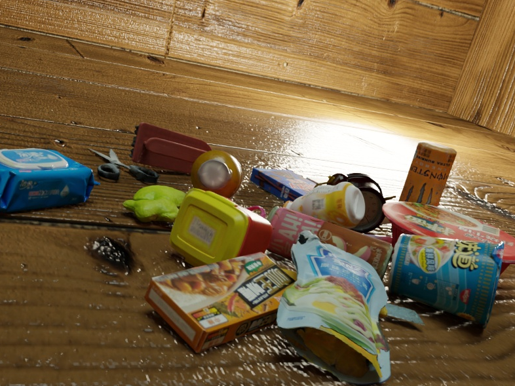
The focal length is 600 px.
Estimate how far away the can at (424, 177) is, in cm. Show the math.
Opposite edges: (439, 144), (419, 203)
True size across the line of sight ≈ 9.5 cm
Size in the image = √((439 - 419)² + (203 - 144)²) = 62 px
Distance from the camera = focal length · true size / size in the image = 600 · 9.5 / 62 = 91.9 cm
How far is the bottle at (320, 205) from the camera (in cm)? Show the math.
Opposite edges: (286, 202), (357, 225)
True size across the line of sight ≈ 10.0 cm
Size in the image = √((357 - 286)² + (225 - 202)²) = 75 px
Distance from the camera = focal length · true size / size in the image = 600 · 10.0 / 75 = 80.0 cm
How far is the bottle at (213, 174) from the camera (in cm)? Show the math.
Opposite edges: (192, 164), (241, 180)
True size across the line of sight ≈ 6.9 cm
Size in the image = √((241 - 192)² + (180 - 164)²) = 52 px
Distance from the camera = focal length · true size / size in the image = 600 · 6.9 / 52 = 79.6 cm
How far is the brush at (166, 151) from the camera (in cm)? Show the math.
Opposite edges: (135, 130), (210, 150)
True size across the line of sight ≈ 12.4 cm
Size in the image = √((210 - 135)² + (150 - 130)²) = 78 px
Distance from the camera = focal length · true size / size in the image = 600 · 12.4 / 78 = 95.4 cm
